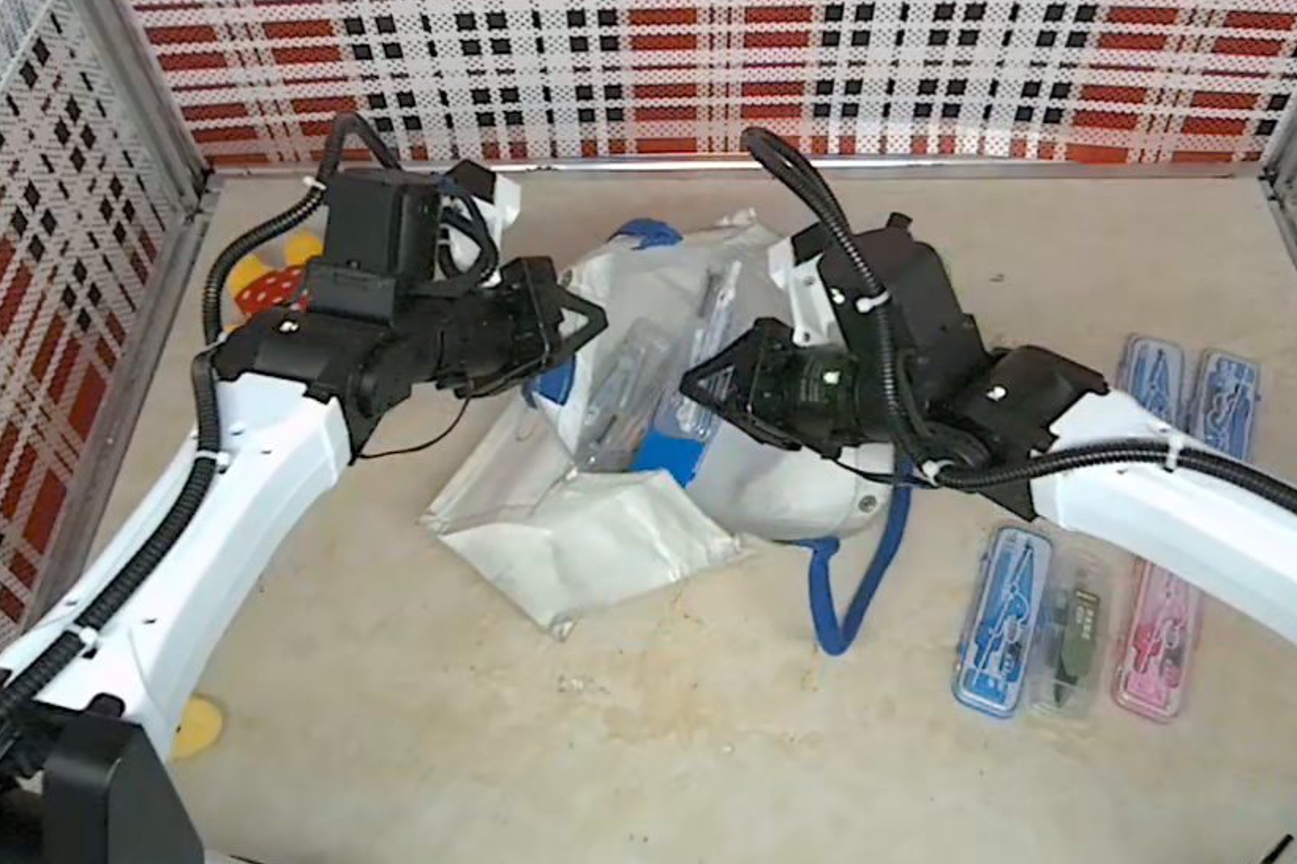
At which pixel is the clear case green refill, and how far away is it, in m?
(1067, 656), 0.882 m
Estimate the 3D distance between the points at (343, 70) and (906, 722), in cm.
82.0
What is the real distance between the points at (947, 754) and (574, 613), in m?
0.299
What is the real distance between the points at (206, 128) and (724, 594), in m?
0.746
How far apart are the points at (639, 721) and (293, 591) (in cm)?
30.3
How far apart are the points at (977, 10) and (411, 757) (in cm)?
84.1
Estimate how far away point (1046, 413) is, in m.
0.587
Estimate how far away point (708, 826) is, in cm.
82.7
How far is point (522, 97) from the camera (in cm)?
123.0
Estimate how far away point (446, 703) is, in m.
0.884
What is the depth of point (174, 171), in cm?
122.8
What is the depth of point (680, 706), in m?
0.875
